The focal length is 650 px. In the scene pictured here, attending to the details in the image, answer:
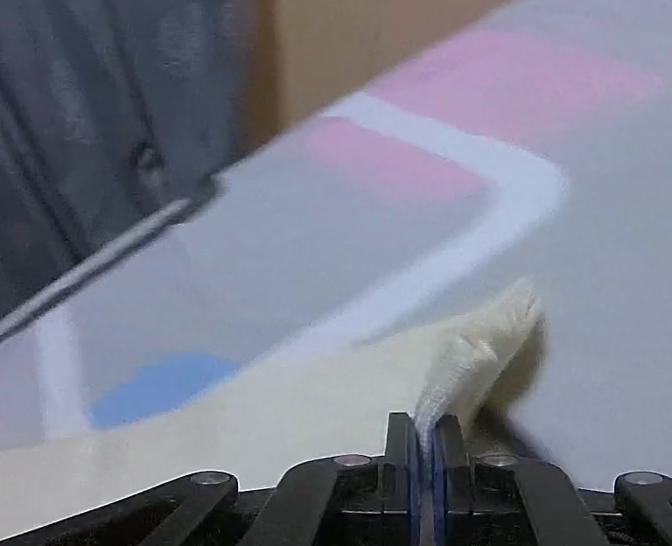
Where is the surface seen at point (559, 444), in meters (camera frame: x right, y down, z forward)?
(0.062, 0.049, 0.170)

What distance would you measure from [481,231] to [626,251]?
0.063 meters

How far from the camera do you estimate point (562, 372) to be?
0.625 ft

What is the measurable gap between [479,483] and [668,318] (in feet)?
0.409

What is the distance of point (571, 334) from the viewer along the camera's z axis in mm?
200

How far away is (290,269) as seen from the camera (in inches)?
11.83

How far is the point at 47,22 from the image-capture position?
0.976 meters

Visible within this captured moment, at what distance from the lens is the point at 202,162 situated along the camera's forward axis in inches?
43.59

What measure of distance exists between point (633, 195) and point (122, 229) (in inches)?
40.60

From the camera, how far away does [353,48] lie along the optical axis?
3.910ft

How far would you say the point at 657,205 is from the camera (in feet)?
0.753

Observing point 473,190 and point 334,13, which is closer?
point 473,190

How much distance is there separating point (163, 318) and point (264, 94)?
0.923m

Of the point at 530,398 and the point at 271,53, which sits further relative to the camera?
the point at 271,53

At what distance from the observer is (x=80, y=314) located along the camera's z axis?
1.187 ft

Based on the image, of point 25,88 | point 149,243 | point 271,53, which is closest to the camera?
point 149,243

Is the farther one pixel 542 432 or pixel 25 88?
pixel 25 88

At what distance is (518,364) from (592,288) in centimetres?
4.3

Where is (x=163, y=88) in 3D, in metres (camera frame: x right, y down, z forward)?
(-0.300, -0.310, 1.055)

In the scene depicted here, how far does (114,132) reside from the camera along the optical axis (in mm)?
1071

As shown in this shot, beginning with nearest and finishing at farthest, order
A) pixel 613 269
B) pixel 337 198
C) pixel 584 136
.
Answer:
pixel 613 269
pixel 584 136
pixel 337 198

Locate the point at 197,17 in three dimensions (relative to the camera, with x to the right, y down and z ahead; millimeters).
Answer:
(-245, -431, 1032)

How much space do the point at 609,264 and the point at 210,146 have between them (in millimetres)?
964
